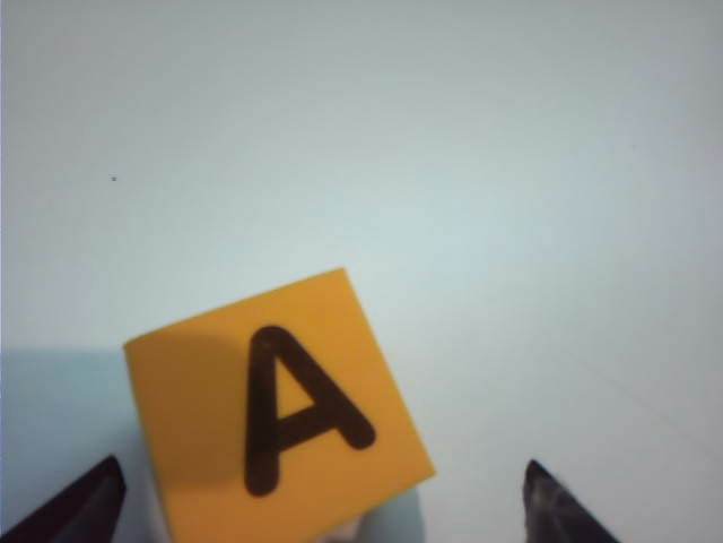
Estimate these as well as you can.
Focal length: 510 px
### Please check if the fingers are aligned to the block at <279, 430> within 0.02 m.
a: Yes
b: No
a

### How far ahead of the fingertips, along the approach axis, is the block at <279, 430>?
0.007 m

